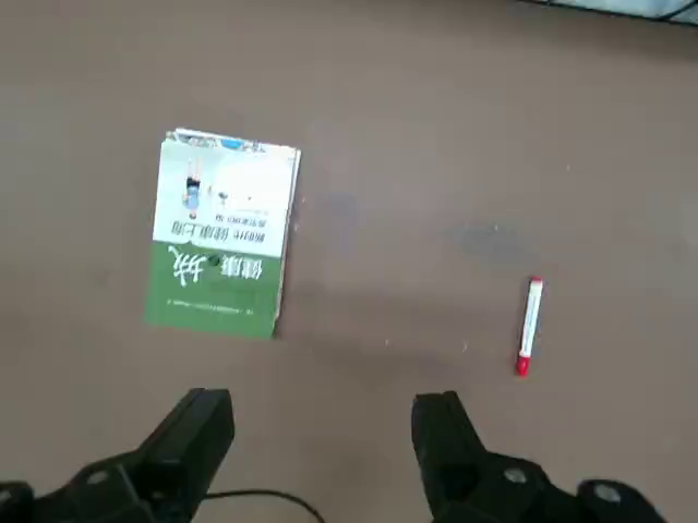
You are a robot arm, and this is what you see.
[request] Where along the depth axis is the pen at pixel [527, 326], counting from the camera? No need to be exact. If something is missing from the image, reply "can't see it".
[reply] roughly 24 inches
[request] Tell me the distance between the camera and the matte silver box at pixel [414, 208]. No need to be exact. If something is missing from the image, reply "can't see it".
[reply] can't see it
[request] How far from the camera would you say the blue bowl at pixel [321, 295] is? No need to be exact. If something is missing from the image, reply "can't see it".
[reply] can't see it
